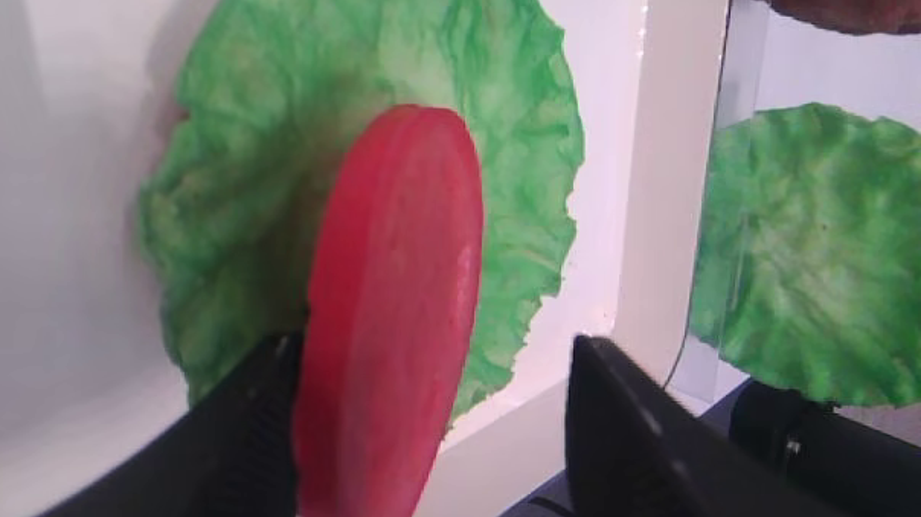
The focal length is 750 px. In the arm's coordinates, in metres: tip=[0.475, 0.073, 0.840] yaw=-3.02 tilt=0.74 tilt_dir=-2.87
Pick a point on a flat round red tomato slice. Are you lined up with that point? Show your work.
Flat round red tomato slice: pixel (388, 333)
Spot straight below the gripper: (411, 349)
Offset right in the picture ~ -0.007 m
Offset up in the picture ~ 0.007 m
Picture right, in the arm's axes = (cos(yaw), sin(yaw)) = (cos(-3.02), sin(-3.02)) = (-0.993, -0.121)
Picture up, in the arm's axes = (-sin(yaw), cos(yaw)) = (0.121, -0.993)
Move = offset right * picture right + offset up * picture up = -0.007 * (-0.993, -0.121) + 0.007 * (0.121, -0.993) = (0.008, -0.006) m
Target = tip + move = (0.475, 0.073) + (0.008, -0.006) = (0.483, 0.067) m
Distance to move = sqrt(0.008**2 + (-0.006)**2) = 0.010 m
Lined up (within 0.02 m)? 0.010 < 0.02, so yes
